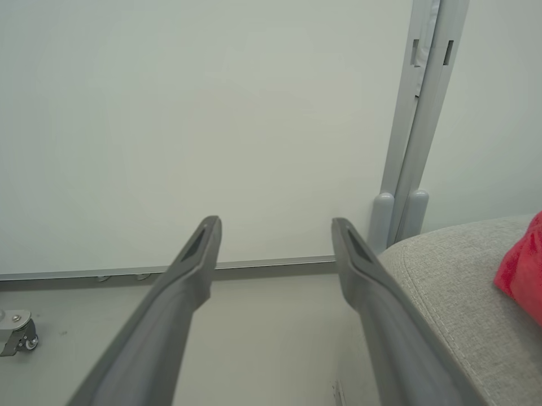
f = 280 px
Is it the case that pixel 138,231 is closer to the camera than pixel 131,53? Yes or no? No
Is it the case that pixel 275,338 is closer to the camera than the grey fabric seat seen at 446,293? Yes or no? No
Is it the case that pixel 152,234 is closer to the camera than pixel 494,340? Yes or no? No
Is it the case that pixel 466,241 is closer to the camera than pixel 291,185? Yes or no? Yes
Between the grey fabric seat seen at 446,293 and pixel 275,338, what's the distance? Roughly is fine. 37 cm
